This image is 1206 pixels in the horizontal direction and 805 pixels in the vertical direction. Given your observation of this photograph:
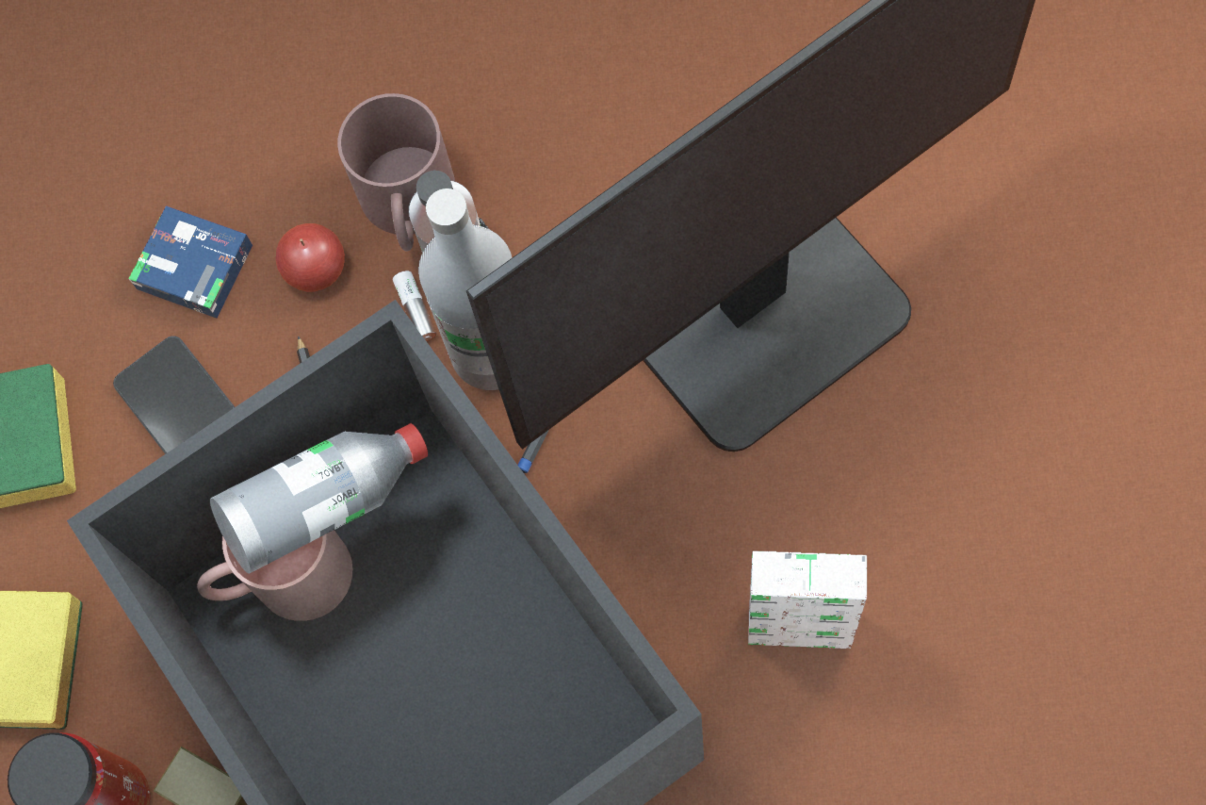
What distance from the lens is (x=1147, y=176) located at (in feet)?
5.59

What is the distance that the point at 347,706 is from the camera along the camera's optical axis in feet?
5.20

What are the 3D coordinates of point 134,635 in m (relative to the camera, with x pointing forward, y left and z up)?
(1.618, 0.403, -0.200)

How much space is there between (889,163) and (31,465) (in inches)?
30.63

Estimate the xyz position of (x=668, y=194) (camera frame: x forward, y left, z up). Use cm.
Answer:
(128.9, -4.5, 14.2)

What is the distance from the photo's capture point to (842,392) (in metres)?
1.65

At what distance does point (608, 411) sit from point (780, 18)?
1.383 ft

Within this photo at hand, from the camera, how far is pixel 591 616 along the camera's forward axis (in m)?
1.51

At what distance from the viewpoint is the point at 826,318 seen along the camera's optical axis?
1665 mm

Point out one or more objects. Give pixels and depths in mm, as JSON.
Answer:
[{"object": "block", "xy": [197, 782], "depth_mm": 1516}, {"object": "monitor", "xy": [745, 231], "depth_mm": 1449}]

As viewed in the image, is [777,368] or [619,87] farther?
[619,87]

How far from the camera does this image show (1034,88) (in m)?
1.74

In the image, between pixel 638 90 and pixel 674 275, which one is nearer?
pixel 674 275

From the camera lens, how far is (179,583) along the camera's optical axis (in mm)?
1628

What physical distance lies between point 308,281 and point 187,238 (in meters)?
0.13

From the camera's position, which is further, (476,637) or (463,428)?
(476,637)

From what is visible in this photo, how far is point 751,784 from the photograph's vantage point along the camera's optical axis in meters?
1.55

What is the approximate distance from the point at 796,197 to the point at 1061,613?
0.42 meters
